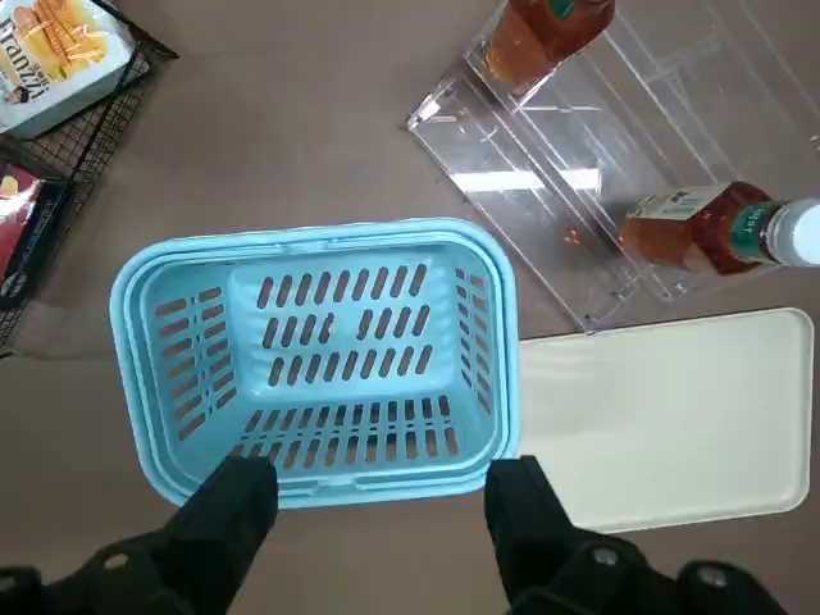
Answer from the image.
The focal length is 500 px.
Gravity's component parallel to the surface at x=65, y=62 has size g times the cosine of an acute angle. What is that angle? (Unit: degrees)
87 deg
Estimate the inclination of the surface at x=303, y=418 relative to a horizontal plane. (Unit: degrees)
87 deg
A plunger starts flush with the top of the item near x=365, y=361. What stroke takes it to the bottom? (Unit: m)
0.178 m
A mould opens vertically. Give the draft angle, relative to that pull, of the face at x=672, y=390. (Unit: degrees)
90 deg
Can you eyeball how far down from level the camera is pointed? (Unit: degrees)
80 deg
